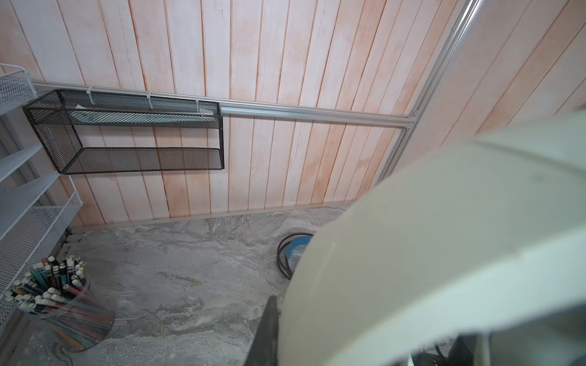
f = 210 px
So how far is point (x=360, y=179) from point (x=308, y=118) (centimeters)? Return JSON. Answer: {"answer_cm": 44.2}
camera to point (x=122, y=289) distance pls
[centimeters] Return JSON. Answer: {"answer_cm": 51.4}
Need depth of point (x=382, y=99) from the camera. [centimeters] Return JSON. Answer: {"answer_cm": 75.7}
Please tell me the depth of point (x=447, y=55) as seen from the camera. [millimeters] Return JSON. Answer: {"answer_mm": 695}
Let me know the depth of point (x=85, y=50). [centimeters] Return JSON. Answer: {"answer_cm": 44.1}
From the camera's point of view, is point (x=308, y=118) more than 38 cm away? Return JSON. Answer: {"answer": true}
